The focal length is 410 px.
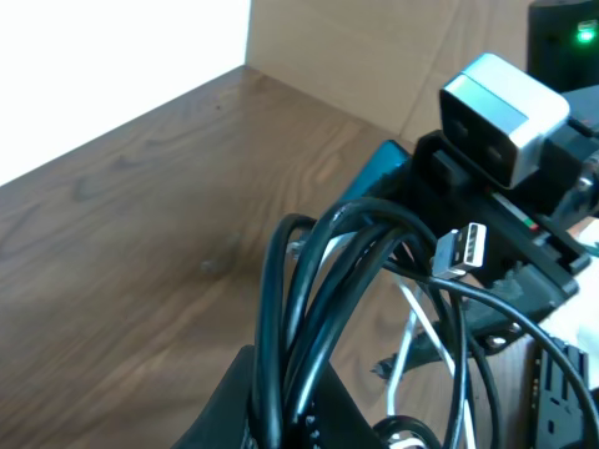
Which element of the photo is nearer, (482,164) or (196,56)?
(482,164)

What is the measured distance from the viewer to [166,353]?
44.0cm

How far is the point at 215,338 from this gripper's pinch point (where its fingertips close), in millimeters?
396

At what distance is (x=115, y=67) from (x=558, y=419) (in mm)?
770

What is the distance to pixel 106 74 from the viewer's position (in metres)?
0.625

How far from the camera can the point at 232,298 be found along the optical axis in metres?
0.511

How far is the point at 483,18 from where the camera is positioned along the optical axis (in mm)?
698

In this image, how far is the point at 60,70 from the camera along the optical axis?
552 mm

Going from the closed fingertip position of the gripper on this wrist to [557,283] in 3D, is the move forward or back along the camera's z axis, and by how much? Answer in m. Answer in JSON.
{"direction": "forward", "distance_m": 0.078}

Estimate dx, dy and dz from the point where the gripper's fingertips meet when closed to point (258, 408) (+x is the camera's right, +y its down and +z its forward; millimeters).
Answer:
(-2, -3, -28)

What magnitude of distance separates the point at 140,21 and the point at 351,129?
45.2cm

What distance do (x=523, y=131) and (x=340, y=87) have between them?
79.6 centimetres

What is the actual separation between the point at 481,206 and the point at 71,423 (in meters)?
0.401

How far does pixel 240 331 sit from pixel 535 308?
0.364 metres

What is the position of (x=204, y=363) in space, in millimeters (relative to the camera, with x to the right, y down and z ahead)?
(-106, 154, 443)

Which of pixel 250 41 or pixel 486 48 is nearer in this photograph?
pixel 486 48

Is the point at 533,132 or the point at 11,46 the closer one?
the point at 533,132

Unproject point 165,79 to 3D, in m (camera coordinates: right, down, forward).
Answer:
(-0.253, -0.274, 0.751)

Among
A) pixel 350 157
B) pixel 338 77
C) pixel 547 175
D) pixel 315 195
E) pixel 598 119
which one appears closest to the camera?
pixel 598 119

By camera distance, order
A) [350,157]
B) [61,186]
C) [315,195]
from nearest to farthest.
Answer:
[61,186] < [315,195] < [350,157]

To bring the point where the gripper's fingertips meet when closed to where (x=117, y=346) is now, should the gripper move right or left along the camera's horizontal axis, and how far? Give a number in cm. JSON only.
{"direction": "left", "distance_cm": 19.4}

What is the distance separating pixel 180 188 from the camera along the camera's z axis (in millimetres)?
625

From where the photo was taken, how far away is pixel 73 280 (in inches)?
18.69

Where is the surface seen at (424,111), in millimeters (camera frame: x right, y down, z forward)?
(256, -231, 840)

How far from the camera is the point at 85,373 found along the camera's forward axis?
405 mm

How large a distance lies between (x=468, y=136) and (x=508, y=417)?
17.47 inches

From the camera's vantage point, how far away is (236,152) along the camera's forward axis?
0.723 m
